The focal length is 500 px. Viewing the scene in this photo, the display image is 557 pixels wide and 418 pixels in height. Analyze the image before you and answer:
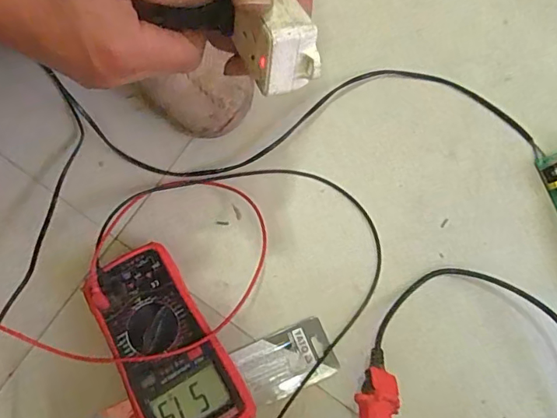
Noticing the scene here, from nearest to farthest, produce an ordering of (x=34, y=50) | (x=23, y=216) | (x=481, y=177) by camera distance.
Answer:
(x=34, y=50) < (x=23, y=216) < (x=481, y=177)

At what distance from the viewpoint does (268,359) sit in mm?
491

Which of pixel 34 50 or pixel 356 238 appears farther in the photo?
pixel 356 238

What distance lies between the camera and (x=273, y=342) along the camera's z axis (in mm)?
494

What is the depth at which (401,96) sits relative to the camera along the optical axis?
1.860 feet

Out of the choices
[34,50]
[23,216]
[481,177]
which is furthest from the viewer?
[481,177]

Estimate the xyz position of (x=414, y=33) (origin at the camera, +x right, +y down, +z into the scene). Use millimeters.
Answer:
(151, -200, 584)

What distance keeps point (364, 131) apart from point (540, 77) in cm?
21.7

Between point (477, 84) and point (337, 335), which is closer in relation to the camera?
point (337, 335)

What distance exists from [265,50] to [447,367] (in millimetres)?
382

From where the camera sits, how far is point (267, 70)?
0.27 meters

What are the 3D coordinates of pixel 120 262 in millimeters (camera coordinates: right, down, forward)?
(-150, 51, 457)

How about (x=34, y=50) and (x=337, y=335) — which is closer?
(x=34, y=50)

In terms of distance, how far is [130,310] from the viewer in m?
0.44

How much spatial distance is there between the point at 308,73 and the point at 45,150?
34.1 centimetres

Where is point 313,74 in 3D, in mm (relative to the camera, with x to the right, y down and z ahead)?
(18, -74, 277)

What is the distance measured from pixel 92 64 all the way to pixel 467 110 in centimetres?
43.3

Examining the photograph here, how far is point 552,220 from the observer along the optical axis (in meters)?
0.56

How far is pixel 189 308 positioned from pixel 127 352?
0.212ft

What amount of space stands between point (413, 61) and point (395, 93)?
0.04 m

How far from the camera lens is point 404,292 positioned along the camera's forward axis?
52.1 cm

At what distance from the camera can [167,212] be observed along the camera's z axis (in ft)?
1.67

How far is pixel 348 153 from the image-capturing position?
1.790 ft
